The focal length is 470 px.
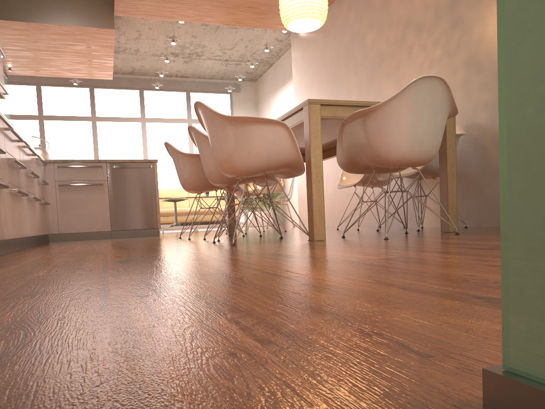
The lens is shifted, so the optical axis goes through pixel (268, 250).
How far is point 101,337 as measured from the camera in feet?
1.95

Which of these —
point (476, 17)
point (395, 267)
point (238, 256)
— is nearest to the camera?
point (395, 267)

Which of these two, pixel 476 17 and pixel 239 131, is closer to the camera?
pixel 239 131

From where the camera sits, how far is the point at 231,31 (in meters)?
8.10

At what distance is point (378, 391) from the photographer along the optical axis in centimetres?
37

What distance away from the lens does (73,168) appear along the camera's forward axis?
5.19 metres

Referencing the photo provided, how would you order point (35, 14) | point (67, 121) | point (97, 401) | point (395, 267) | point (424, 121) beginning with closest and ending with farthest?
point (97, 401)
point (395, 267)
point (424, 121)
point (35, 14)
point (67, 121)

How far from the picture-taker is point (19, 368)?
0.48m

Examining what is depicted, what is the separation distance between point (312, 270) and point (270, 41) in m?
8.38

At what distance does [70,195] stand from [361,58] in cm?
360

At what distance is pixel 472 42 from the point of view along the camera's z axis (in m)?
3.74

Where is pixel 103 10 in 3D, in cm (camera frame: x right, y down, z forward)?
(-207, -300, 587)

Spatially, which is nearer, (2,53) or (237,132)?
(237,132)

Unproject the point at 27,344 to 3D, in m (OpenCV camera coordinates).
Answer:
(-0.30, 0.12, 0.58)

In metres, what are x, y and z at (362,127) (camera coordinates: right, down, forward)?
(0.53, -0.70, 2.68)

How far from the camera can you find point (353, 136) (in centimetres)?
278

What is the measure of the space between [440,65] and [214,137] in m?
2.44

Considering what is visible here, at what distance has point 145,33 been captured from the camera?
26.2ft

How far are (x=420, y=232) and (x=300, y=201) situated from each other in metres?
4.15

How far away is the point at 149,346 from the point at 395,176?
340cm

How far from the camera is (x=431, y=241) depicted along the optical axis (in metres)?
2.20

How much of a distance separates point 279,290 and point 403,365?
1.63ft

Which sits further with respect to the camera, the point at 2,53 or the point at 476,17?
the point at 2,53
